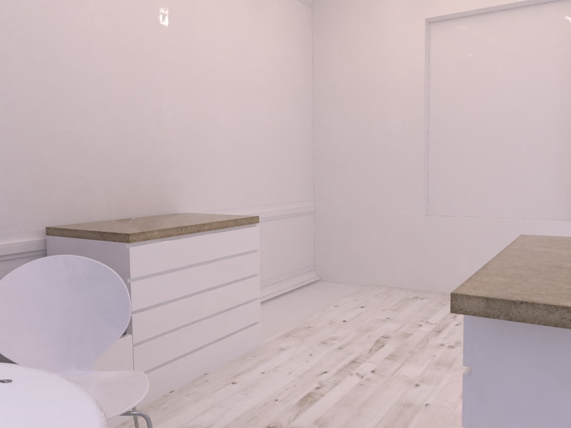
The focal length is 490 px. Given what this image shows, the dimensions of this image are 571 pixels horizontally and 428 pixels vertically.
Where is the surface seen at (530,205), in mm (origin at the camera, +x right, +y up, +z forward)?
(2086, 69, 4210)

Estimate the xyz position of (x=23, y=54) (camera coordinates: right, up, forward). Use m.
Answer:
(-1.34, 0.82, 2.54)

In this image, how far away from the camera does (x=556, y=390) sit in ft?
3.64

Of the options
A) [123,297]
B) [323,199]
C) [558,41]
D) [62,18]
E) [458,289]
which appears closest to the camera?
[458,289]

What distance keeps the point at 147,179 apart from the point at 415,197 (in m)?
2.50

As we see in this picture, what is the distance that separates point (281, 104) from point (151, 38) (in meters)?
1.59

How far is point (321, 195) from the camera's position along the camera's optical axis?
512cm

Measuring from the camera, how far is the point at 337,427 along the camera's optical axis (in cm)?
216

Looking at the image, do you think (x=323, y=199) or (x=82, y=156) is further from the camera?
(x=323, y=199)

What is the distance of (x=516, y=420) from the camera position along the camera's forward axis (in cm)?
116

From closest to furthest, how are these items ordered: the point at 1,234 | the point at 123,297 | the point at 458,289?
the point at 458,289 < the point at 123,297 < the point at 1,234

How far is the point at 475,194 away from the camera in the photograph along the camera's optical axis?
4441mm

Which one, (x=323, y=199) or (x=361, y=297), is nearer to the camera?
(x=361, y=297)

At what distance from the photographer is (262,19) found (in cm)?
430

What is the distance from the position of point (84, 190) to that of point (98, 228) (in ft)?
1.48

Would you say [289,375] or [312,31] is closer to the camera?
[289,375]

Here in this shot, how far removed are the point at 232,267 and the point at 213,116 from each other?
140 centimetres

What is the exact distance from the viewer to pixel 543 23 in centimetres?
406

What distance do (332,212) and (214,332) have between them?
252 centimetres

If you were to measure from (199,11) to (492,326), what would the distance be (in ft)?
10.6

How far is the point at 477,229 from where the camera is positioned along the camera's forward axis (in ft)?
14.2

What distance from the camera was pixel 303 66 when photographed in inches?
194

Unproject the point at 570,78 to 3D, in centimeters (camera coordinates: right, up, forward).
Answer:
(230, 109, 399)
